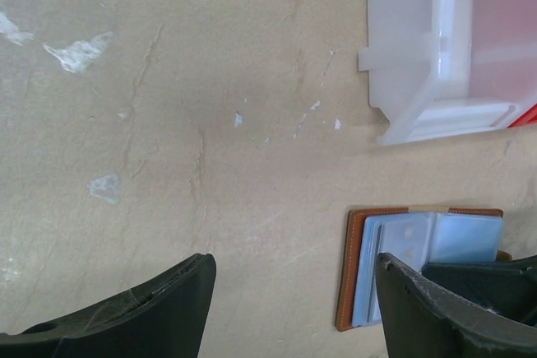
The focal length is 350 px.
required lateral move for the white bin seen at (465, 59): Right.
the white bin approach depth from the gripper tips: 0.196 metres.
